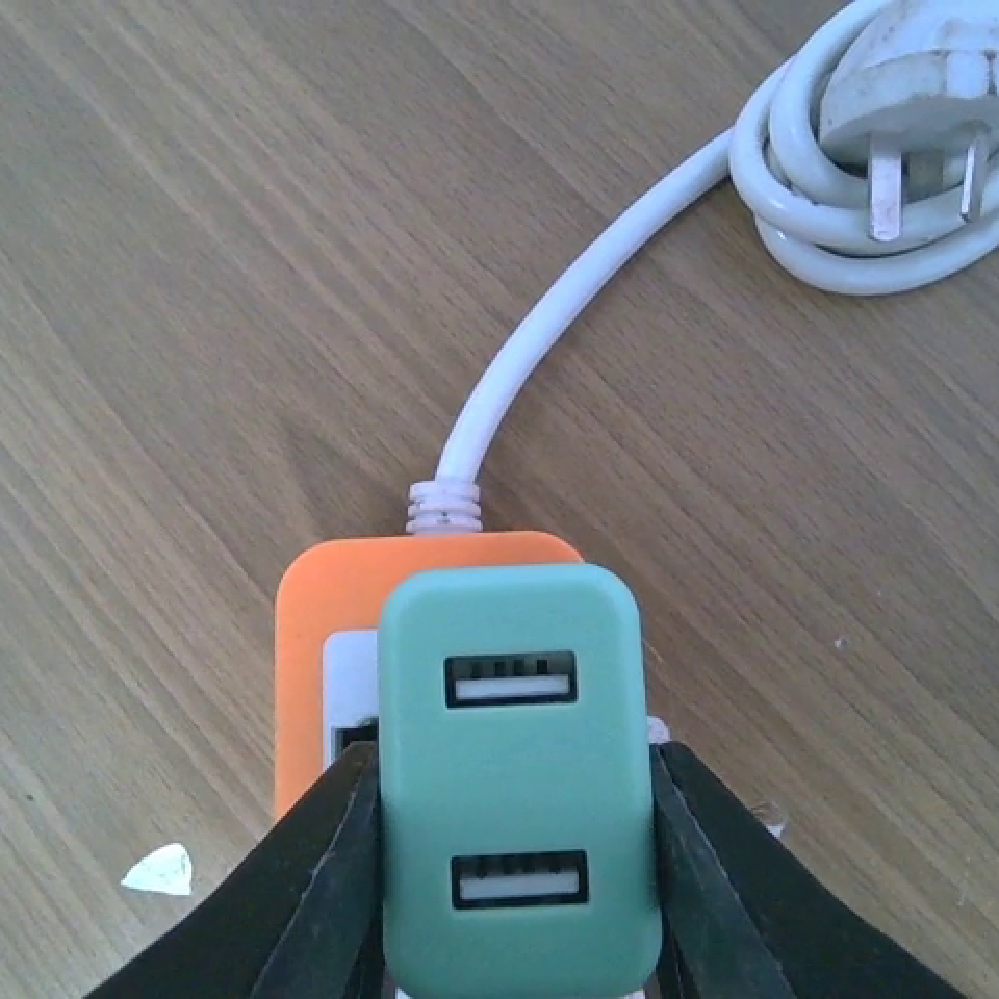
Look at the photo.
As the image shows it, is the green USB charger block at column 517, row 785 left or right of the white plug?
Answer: Left.
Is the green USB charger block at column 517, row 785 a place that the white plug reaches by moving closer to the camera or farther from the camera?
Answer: Closer.
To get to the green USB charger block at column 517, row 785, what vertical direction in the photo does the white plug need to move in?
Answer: Down.
